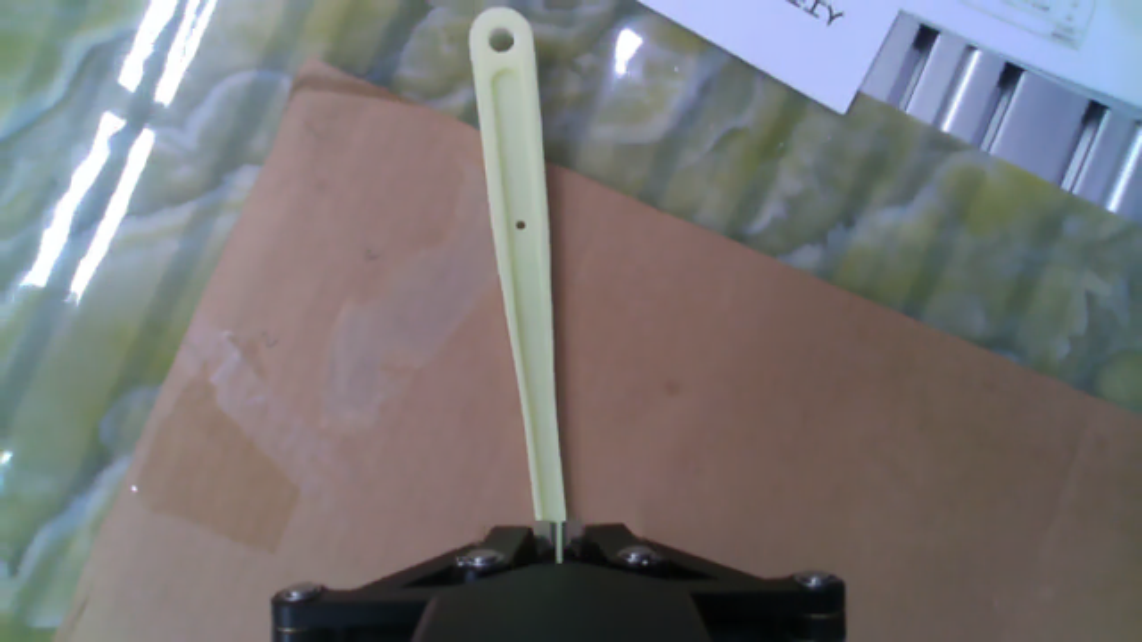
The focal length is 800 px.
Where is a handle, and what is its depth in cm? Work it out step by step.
Location: (502, 41)
Edges: (498, 268), (549, 262)
Size in the image = √((549 − 498)² + (268 − 262)²) = 51 px
True size ≈ 2.0 cm
Distance = focal length × true size ÷ size in the image = 800 × 2.0 ÷ 51 = 31.4 cm
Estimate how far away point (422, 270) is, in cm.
31.6
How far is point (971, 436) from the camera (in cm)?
32.8
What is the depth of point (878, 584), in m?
0.33
